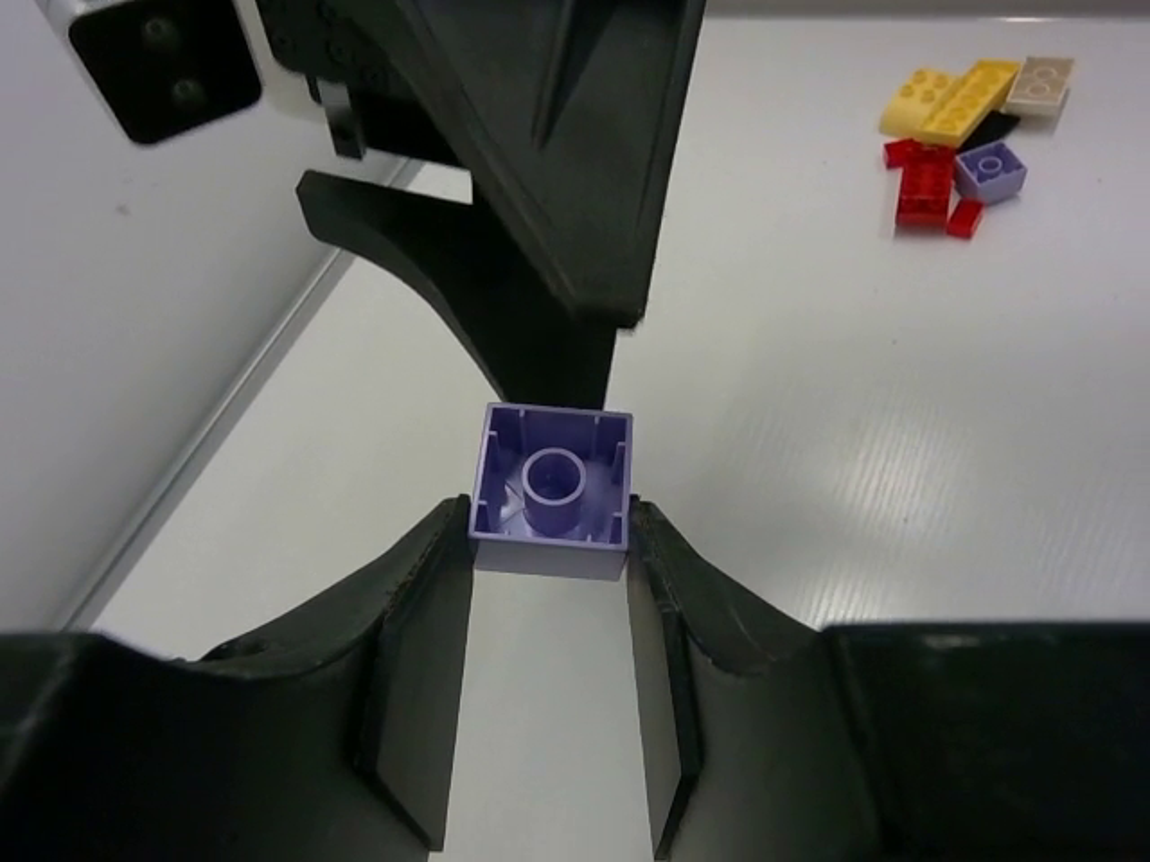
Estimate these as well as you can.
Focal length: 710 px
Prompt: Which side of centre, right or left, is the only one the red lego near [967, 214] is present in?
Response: right

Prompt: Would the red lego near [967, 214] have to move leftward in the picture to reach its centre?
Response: yes

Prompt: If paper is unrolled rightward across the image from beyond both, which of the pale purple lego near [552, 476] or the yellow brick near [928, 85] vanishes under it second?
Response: the yellow brick

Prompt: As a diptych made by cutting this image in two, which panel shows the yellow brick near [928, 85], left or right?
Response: right

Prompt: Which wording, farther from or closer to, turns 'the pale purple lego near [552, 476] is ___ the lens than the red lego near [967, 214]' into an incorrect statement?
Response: farther from

